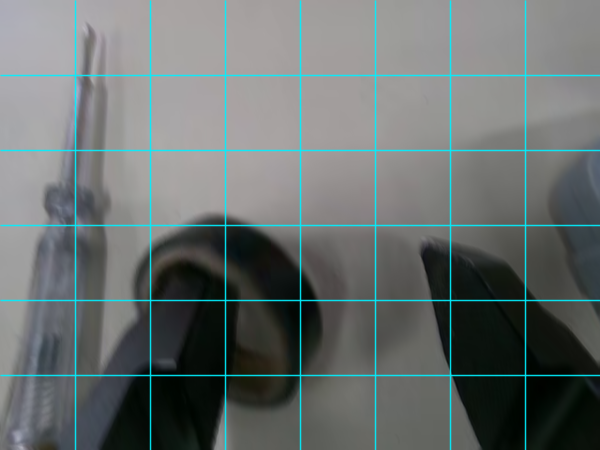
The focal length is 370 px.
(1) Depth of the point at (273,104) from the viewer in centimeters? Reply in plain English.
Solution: 12.2 cm, roughly.
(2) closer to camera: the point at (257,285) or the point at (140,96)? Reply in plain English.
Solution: The point at (257,285) is closest.
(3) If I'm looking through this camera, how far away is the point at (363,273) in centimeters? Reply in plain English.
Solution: Roughly 10.2 cm.
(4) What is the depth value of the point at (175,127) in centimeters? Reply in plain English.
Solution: About 12.0 cm.
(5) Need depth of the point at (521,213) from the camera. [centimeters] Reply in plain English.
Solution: Roughly 10.6 cm from the viewpoint.
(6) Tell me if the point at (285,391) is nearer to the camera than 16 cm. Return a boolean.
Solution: True
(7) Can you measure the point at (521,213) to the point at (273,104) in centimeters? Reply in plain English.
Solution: 8.4 cm or so.
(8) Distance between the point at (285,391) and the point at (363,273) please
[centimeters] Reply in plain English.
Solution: Just about 3.7 cm.
